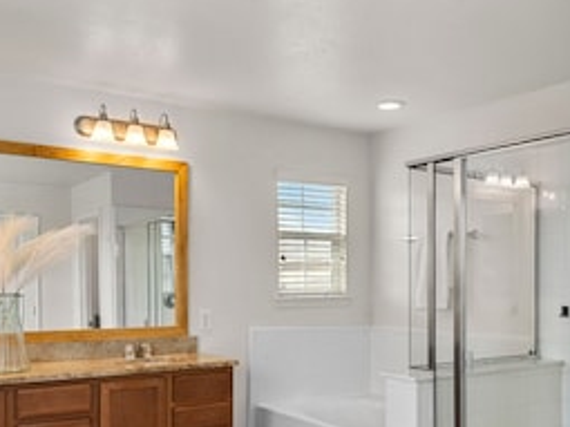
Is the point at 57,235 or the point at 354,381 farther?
the point at 354,381

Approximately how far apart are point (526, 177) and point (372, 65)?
1013 mm

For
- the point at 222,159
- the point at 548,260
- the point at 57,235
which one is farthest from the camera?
the point at 222,159

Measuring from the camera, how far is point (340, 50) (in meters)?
3.40

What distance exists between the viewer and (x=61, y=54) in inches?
141

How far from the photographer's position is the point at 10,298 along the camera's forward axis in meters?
3.65

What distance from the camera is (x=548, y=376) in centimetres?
301

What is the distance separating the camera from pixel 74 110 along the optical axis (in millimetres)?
4136

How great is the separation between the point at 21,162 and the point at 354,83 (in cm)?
183

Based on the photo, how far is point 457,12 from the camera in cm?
292

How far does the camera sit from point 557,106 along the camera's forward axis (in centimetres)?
393

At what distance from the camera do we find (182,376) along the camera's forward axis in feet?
12.5

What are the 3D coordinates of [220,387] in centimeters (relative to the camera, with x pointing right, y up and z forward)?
(-35, -98, 392)

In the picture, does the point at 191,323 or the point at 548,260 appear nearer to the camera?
the point at 548,260

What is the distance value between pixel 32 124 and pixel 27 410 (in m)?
1.54

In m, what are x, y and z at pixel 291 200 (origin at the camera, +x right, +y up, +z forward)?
(0.06, 0.08, 4.90)

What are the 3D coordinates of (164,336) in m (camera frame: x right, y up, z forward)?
(-0.71, -0.74, 4.26)

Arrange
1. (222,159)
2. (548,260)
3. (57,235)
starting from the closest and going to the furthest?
(548,260) < (57,235) < (222,159)

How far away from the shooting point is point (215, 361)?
396cm

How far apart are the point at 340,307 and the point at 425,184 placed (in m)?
1.84

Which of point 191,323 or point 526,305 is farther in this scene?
point 191,323

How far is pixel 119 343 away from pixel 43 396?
0.75 metres

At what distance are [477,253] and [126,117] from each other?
7.31 feet
